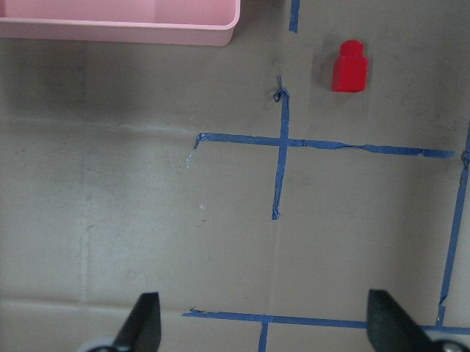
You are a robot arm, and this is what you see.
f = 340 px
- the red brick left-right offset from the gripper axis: right 12 cm
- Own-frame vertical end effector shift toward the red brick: up
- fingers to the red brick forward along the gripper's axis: 25 cm
